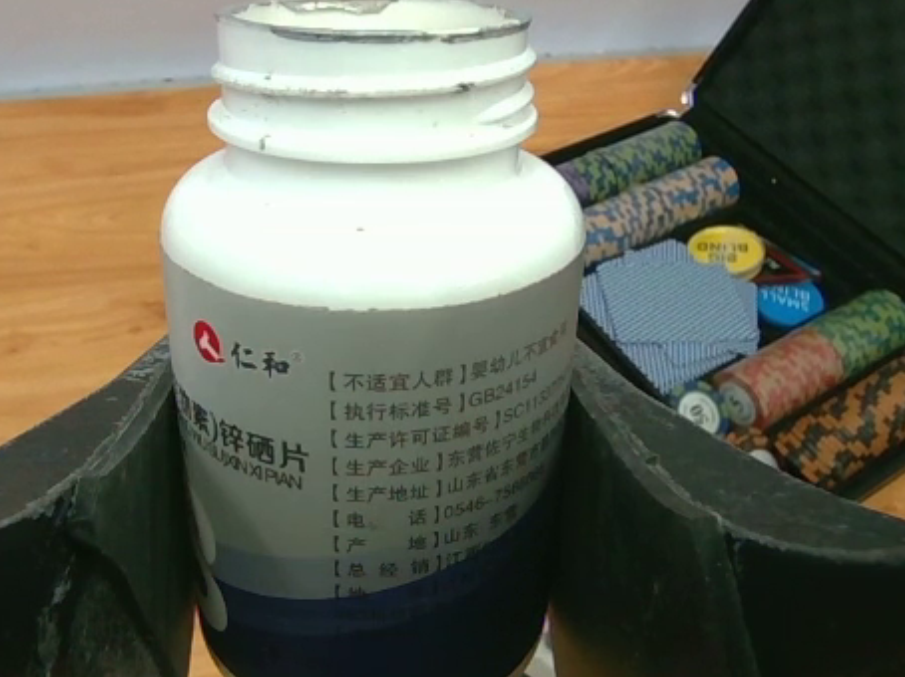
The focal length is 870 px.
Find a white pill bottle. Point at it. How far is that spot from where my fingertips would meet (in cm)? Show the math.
Where the fingertips would meet: at (378, 336), depth: about 14.9 cm
White pill bottle: at (373, 227), depth: about 8.6 cm
Forward = object depth - fingertip depth = 8.6 - 14.9 = -6.3 cm
Right of the fingertips: about 0.0 cm
Down from the fingertips: about -1.8 cm
Total distance = sqrt(forward^2 + right^2 + down^2) = sqrt((-6.3)^2 + 0.0^2 + (-1.8)^2) = 6.6 cm
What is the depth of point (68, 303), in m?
0.559
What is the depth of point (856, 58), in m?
0.584
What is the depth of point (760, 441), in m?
0.470
